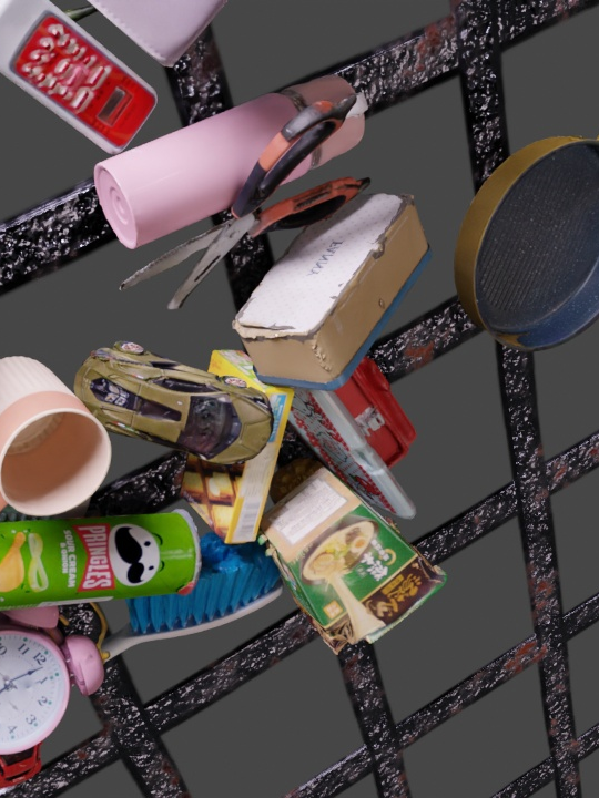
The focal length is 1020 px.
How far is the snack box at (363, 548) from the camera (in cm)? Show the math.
Edges: (285, 494), (398, 623)
Real span parallel to the image plane ≈ 14.5 cm
Span in pixels = sqrt((398 - 285)^2 + (623 - 494)^2) = 171 px
Distance = focal length * real span / span in pixels = 1020 * 14.5 / 171 = 86.5 cm
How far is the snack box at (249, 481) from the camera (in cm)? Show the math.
Edges: (251, 360), (212, 530)
Real span parallel to the image plane ≈ 14.4 cm
Span in pixels = sqrt((251 - 212)^2 + (530 - 360)^2) = 174 px
Distance = focal length * real span / span in pixels = 1020 * 14.4 / 174 = 84.4 cm
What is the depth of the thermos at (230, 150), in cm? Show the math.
Edges: (104, 217), (365, 105)
Real span parallel to the image plane ≈ 20.4 cm
Span in pixels = sqrt((365 - 104)^2 + (217 - 105)^2) = 284 px
Distance = focal length * real span / span in pixels = 1020 * 20.4 / 284 = 73.3 cm
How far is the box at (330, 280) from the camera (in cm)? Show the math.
Edges: (404, 195), (265, 382)
Real span parallel to the image plane ≈ 18.0 cm
Span in pixels = sqrt((404 - 265)^2 + (382 - 195)^2) = 233 px
Distance = focal length * real span / span in pixels = 1020 * 18.0 / 233 = 78.8 cm
